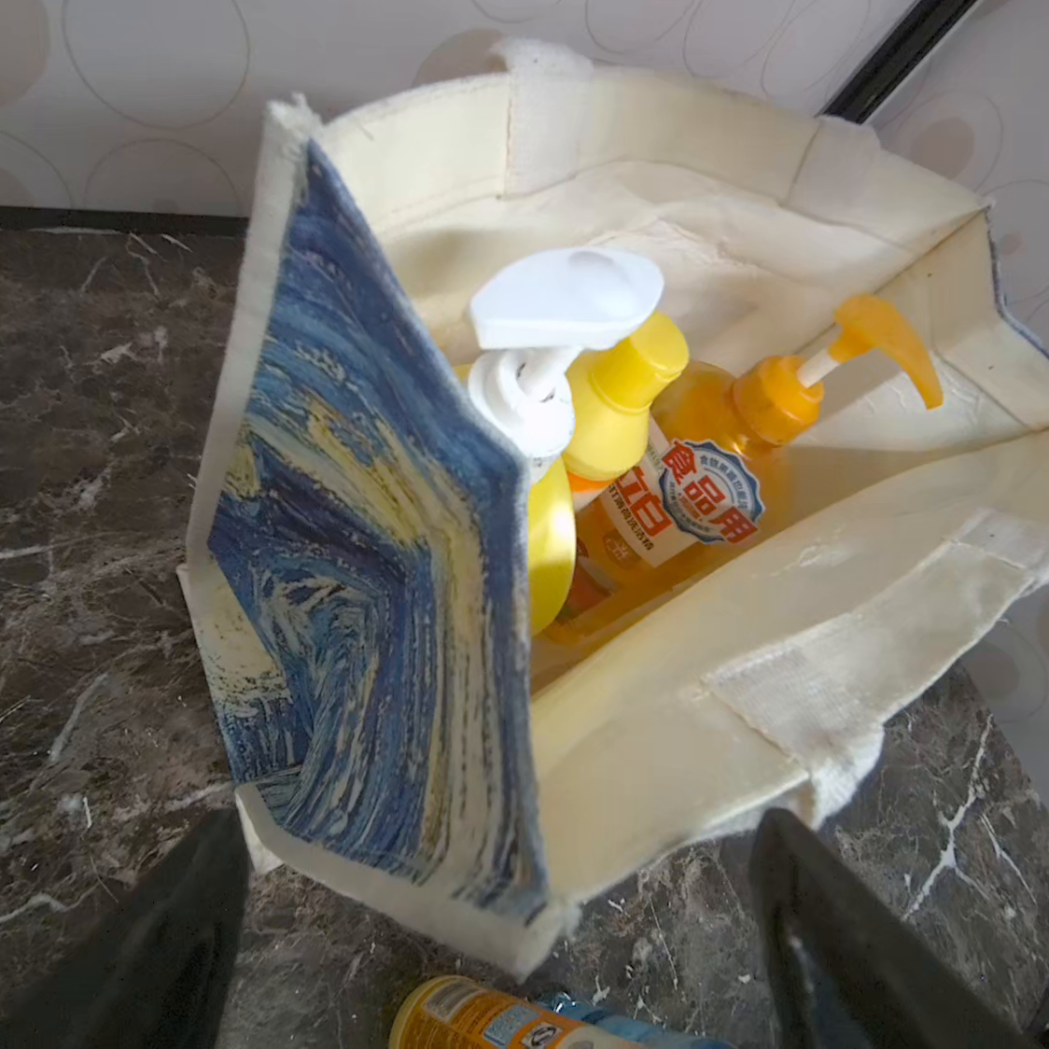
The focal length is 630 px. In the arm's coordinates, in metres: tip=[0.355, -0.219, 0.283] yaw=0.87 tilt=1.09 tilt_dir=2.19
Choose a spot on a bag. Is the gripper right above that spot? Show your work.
Bag: pixel (458, 802)
Going straight down, the gripper lands at: (492, 843)
Offset right in the picture: about 0.002 m
Offset up in the picture: about 0.008 m
Picture right, in the arm's axes = (cos(yaw), sin(yaw)) = (cos(0.87), sin(0.87)) = (0.645, 0.764)
Picture up, in the arm's axes = (-sin(yaw), cos(yaw)) = (-0.764, 0.645)
Move = offset right * picture right + offset up * picture up = 0.002 * (0.645, 0.764) + 0.008 * (-0.764, 0.645) = (-0.005, 0.007) m
Target = tip + move = (0.355, -0.219) + (-0.005, 0.007) = (0.350, -0.212) m
Length of the move = sqrt((-0.005)^2 + 0.007^2) = 0.009 m
Lined up (within 0.02 m)? 0.009 < 0.02, so yes
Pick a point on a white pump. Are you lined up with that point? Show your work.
White pump: pixel (570, 300)
Going straight down, the gripper lands at: (492, 843)
Offset right in the picture: about 0.010 m
Offset up in the picture: about 0.097 m
Picture right, in the arm's axes = (cos(yaw), sin(yaw)) = (cos(0.87), sin(0.87)) = (0.645, 0.764)
Picture up, in the arm's axes = (-sin(yaw), cos(yaw)) = (-0.764, 0.645)
Move = offset right * picture right + offset up * picture up = 0.010 * (0.645, 0.764) + 0.097 * (-0.764, 0.645) = (-0.068, 0.070) m
Target = tip + move = (0.355, -0.219) + (-0.068, 0.070) = (0.287, -0.149) m
Length of the move = sqrt((-0.068)^2 + 0.070^2) = 0.098 m
Lined up (within 0.02 m)? 0.098 >= 0.02, so no
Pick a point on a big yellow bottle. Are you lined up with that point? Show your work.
Big yellow bottle: pixel (701, 502)
Going straight down, the gripper lands at: (492, 843)
Offset right in the picture: about 0.148 m
Offset up in the picture: about 0.143 m
Picture right, in the arm's axes = (cos(yaw), sin(yaw)) = (cos(0.87), sin(0.87)) = (0.645, 0.764)
Picture up, in the arm's axes = (-sin(yaw), cos(yaw)) = (-0.764, 0.645)
Move = offset right * picture right + offset up * picture up = 0.148 * (0.645, 0.764) + 0.143 * (-0.764, 0.645) = (-0.014, 0.205) m
Target = tip + move = (0.355, -0.219) + (-0.014, 0.205) = (0.341, -0.014) m
Length of the move = sqrt((-0.014)^2 + 0.205^2) = 0.205 m
Lined up (within 0.02 m)? 0.205 >= 0.02, so no
